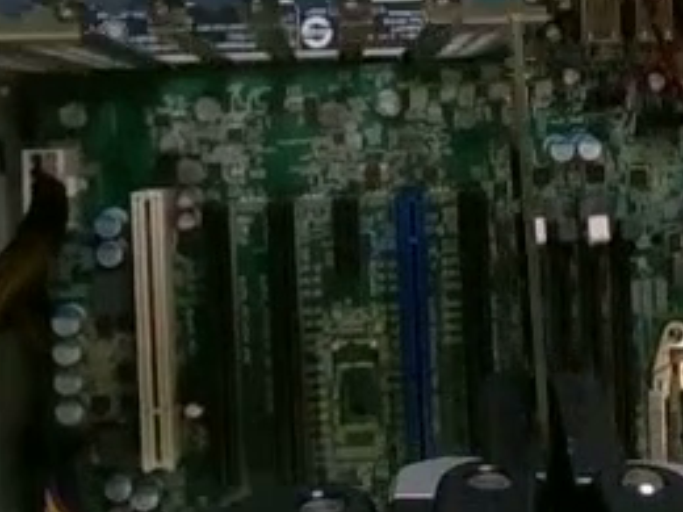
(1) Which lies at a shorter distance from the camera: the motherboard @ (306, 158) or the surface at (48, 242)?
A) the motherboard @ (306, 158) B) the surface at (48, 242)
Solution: B)
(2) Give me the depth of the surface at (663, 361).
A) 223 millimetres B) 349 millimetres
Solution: B)
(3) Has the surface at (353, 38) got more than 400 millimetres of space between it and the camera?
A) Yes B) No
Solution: B)
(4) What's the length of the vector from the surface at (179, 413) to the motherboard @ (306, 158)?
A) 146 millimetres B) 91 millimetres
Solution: B)
